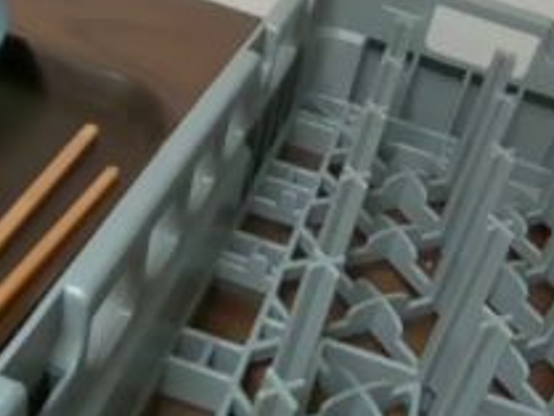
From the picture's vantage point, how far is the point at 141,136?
1.483 feet

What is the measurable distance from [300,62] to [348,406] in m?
0.221

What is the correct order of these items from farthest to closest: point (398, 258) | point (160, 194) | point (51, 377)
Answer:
point (398, 258), point (160, 194), point (51, 377)

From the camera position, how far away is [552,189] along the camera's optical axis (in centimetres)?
46.2

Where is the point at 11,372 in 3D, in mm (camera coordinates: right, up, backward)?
(-57, -35, -192)

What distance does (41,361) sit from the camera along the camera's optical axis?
0.670 ft

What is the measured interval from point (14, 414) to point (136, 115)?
297 millimetres

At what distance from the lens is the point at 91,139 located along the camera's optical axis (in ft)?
1.426

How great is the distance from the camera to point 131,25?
56.1cm

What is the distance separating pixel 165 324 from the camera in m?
0.300

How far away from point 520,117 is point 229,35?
207 mm

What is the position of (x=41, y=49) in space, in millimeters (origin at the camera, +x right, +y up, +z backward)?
(-129, 88, -479)

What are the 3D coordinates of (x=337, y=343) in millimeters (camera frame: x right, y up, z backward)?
(25, -54, -351)

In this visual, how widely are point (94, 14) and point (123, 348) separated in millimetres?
354

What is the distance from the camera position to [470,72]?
1.582 feet

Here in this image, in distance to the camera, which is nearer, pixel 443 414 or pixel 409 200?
pixel 443 414

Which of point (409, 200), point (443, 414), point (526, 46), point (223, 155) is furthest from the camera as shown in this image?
point (526, 46)

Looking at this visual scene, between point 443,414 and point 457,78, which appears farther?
point 457,78

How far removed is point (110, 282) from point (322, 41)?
29.0 cm

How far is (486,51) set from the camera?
1.610ft

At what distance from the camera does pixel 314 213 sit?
41.3 centimetres

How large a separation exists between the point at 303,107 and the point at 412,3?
84mm

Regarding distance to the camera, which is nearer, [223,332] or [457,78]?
[223,332]
